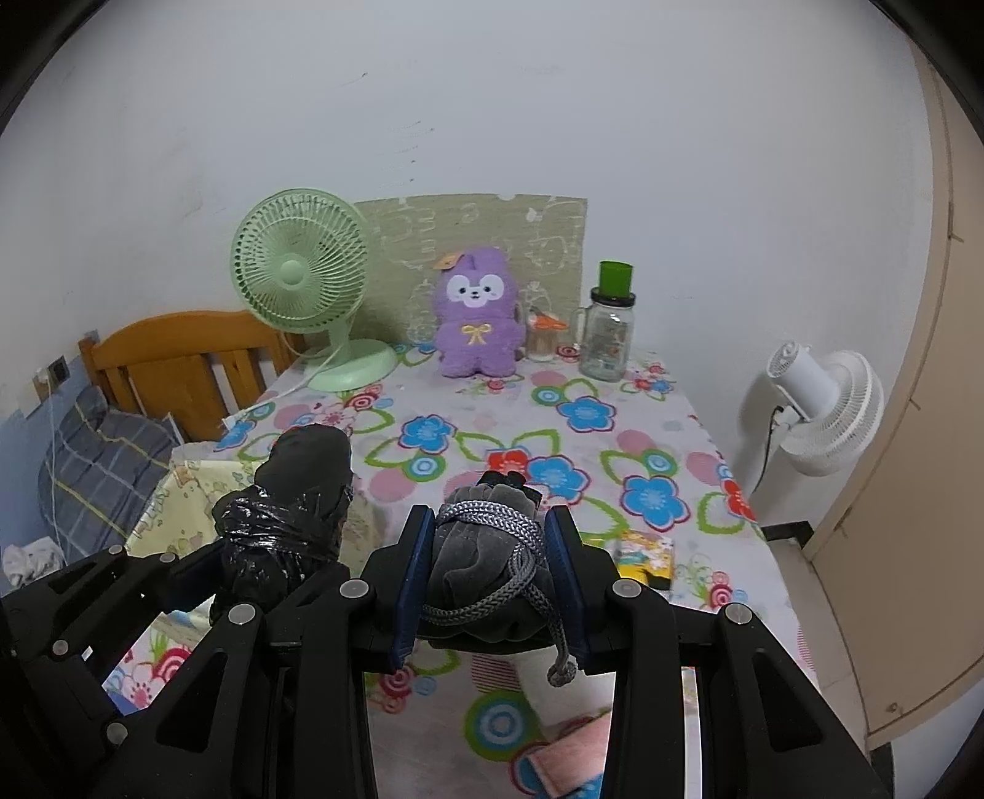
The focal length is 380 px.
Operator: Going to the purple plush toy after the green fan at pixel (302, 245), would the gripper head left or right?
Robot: Right.
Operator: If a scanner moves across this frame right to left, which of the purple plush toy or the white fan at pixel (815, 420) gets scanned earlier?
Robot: The white fan.
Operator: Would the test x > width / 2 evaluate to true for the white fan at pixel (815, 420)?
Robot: Yes.
